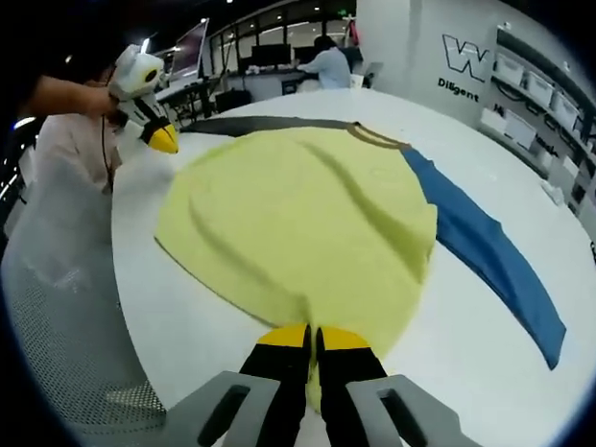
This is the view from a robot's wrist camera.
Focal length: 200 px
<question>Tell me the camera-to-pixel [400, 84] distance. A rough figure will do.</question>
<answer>It's 1.74 m away.</answer>
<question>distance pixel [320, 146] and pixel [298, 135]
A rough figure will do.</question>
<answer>Around 0.06 m, point to point.</answer>
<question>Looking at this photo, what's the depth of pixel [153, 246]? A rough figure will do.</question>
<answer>The depth is 0.19 m.</answer>
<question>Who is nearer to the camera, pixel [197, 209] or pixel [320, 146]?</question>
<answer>I'd say pixel [197, 209].</answer>
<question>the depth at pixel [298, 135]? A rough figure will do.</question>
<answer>Pixel [298, 135] sits about 0.34 m away.</answer>
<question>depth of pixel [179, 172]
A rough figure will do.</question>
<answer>Looks like 0.29 m.</answer>
